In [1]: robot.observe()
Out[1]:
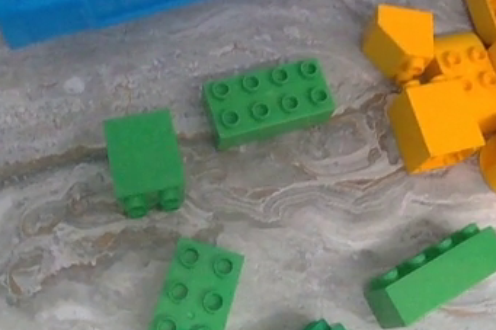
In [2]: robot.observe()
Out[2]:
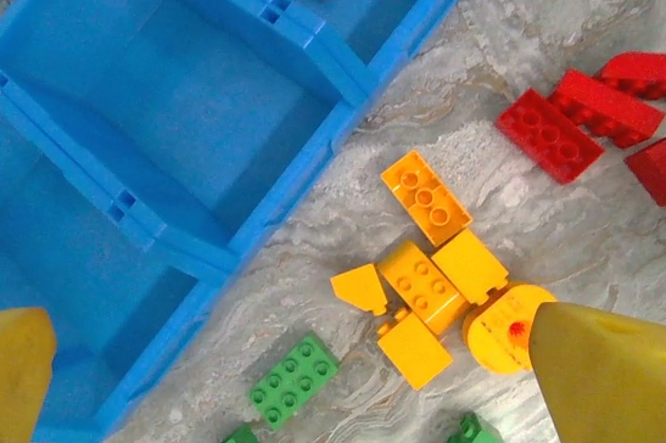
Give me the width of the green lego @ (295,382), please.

1.3 inches.

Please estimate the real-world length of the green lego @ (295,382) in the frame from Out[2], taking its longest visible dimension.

2.7 inches.

